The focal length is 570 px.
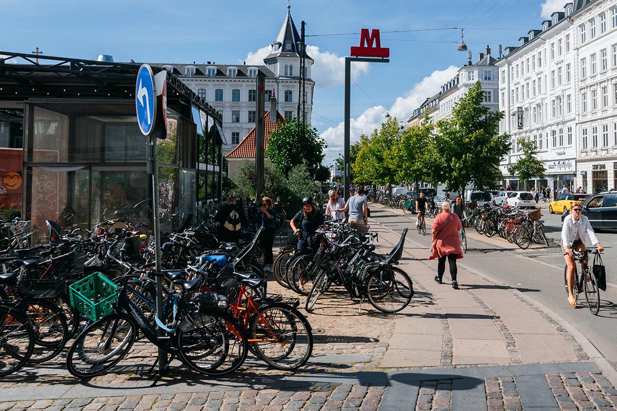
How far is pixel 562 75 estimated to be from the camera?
182 ft

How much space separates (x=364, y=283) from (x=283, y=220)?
1195 centimetres

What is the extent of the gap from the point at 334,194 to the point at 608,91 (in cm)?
4190

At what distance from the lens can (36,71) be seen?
14070mm

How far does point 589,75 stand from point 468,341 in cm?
5074

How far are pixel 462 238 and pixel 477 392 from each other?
40.2 ft

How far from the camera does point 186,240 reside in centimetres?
1027

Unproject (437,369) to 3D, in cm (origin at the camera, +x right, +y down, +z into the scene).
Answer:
(125, 159, 557)

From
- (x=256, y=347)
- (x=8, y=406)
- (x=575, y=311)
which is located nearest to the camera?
(x=8, y=406)

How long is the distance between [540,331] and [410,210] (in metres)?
31.6

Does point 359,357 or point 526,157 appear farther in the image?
point 526,157

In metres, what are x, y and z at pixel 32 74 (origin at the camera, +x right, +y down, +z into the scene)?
(-6.79, -3.21, 14.05)

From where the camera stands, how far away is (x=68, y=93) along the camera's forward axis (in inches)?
638

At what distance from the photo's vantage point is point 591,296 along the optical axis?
8180 mm

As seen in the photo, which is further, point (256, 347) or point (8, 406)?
point (256, 347)

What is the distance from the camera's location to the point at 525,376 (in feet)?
17.3

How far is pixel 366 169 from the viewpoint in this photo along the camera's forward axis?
63281 mm

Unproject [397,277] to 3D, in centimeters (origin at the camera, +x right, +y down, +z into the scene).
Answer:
(130, 105, 830)

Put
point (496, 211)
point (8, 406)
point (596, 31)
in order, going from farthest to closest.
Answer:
point (596, 31) > point (496, 211) > point (8, 406)

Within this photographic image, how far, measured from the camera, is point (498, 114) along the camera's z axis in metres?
25.4

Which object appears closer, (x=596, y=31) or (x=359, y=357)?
(x=359, y=357)

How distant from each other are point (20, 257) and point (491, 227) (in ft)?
55.3

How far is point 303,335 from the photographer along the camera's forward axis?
5562mm
